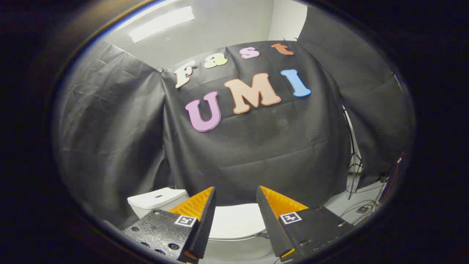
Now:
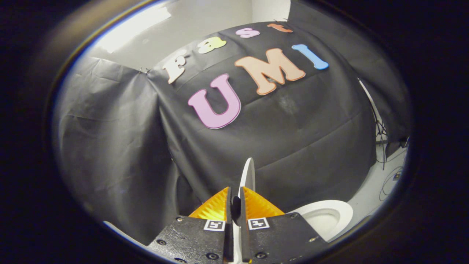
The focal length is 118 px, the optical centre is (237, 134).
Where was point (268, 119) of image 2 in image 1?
[235, 131]
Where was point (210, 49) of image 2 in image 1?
[212, 65]
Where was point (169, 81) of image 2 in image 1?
[176, 86]
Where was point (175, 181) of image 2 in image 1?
[160, 161]
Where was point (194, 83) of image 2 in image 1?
[193, 93]
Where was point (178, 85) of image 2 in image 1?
[181, 91]
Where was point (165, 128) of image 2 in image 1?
[165, 123]
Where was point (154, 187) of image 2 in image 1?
[144, 161]
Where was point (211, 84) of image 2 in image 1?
[204, 97]
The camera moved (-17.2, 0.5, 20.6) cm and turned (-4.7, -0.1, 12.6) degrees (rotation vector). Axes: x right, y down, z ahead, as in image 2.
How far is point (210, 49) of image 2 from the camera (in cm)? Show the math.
Match in image 1: (212, 65)
Lens distortion: too large to triangulate
Estimated depth ≈ 68.7 cm
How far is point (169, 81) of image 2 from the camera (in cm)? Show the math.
Match in image 1: (176, 86)
Lens distortion: too large to triangulate
Estimated depth ≈ 80.6 cm
